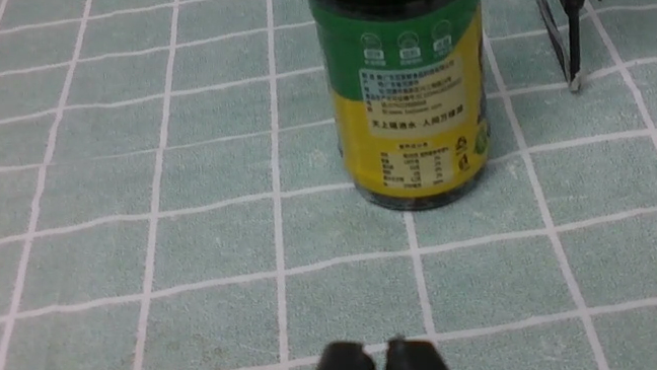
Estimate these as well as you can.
Measured in 3D, the distance from the spot at pixel (x=72, y=65) to the spot at pixel (x=592, y=358) is 27 cm.
Relative to the camera, the spot at pixel (x=48, y=262) sits at a depth of 33 cm.
How much farther the spot at pixel (x=72, y=65) is than the spot at pixel (x=618, y=130) from the camera: 9 cm.
Along the camera's viewing axis, the spot at pixel (x=455, y=231) is 31 cm out.
The range from the camera to the spot at pixel (x=371, y=79) is 28 cm.
In the real scene, the spot at pixel (x=371, y=79) and the spot at pixel (x=252, y=59) are separated by 13 cm, point to point.
The distance between the lens and the spot at pixel (x=592, y=358) is 27 cm.
Along the camera's viewing axis, the spot at pixel (x=252, y=59) is 41 cm out.
